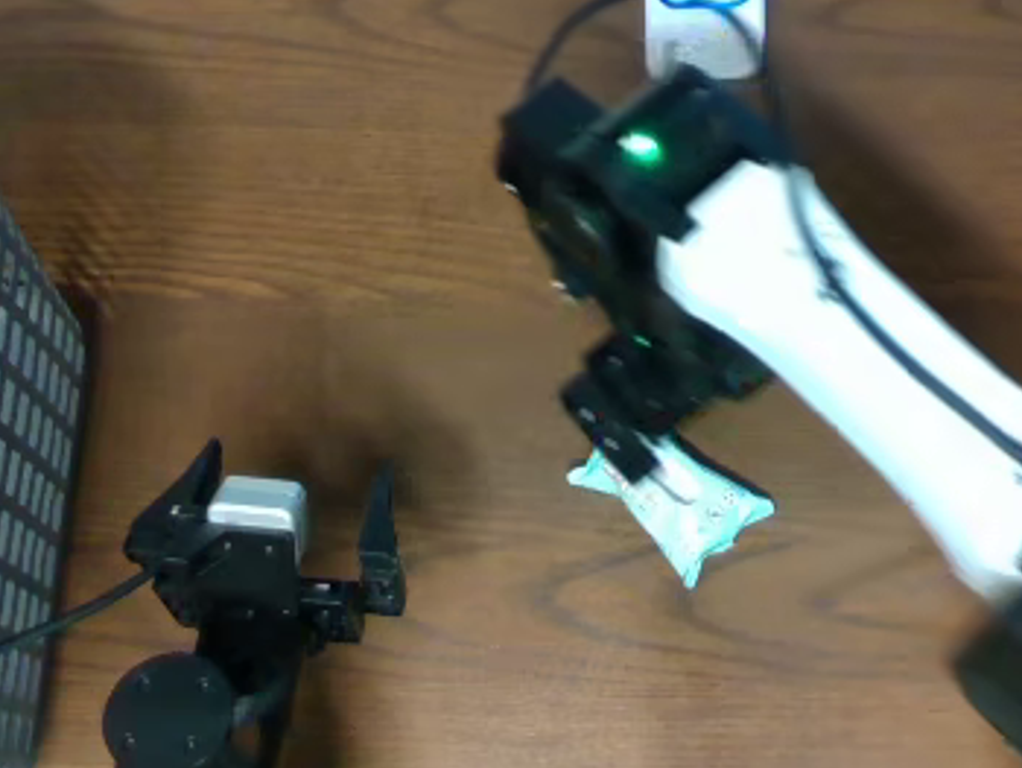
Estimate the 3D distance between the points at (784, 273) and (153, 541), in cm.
38.1
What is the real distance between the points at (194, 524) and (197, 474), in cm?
3.8
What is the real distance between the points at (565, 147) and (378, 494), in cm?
23.9
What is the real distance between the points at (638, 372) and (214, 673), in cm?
25.1
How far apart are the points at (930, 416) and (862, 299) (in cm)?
5.1
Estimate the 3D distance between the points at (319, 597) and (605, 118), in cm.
28.7
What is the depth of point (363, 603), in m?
0.743
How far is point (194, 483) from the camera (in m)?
0.727
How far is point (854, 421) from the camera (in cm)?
51.1
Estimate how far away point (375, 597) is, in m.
0.732
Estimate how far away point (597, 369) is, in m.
0.693
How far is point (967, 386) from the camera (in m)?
0.487
